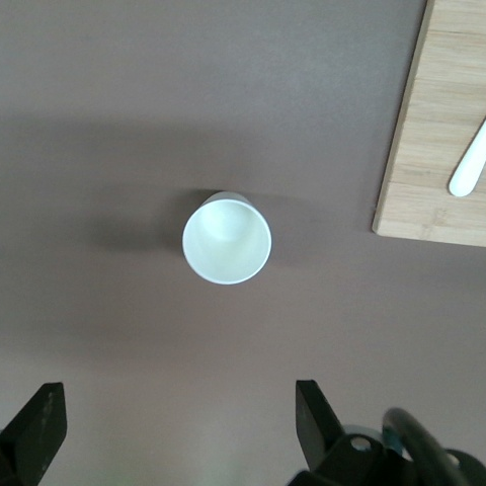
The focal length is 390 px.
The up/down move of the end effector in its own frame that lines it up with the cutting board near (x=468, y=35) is 21.9 centimeters up.
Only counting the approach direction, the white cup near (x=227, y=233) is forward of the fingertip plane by 24.6 centimeters.
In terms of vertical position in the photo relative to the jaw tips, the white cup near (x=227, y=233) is further up.
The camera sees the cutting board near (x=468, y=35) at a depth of 33.5 centimeters.
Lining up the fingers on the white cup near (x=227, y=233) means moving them 3.5 centimeters to the right and 4.3 centimeters up.
